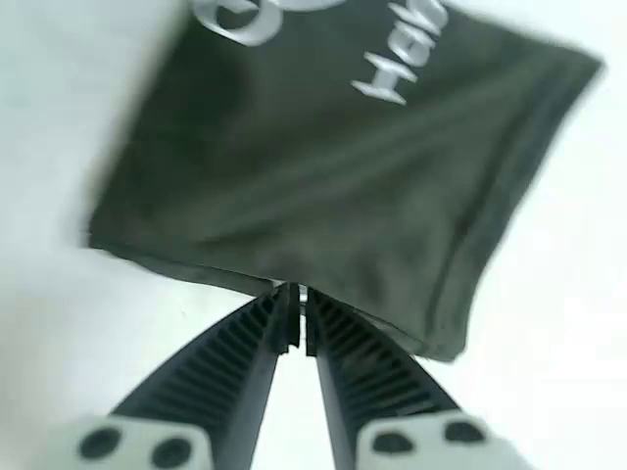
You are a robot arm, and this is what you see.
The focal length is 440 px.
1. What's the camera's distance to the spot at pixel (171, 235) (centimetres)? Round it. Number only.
20
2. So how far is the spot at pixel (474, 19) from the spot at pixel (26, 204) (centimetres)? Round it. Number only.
22
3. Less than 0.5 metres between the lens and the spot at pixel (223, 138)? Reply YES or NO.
YES
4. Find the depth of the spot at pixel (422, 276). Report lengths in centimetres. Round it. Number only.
22
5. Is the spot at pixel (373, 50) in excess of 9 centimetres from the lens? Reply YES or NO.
YES
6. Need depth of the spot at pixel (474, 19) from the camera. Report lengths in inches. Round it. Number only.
8
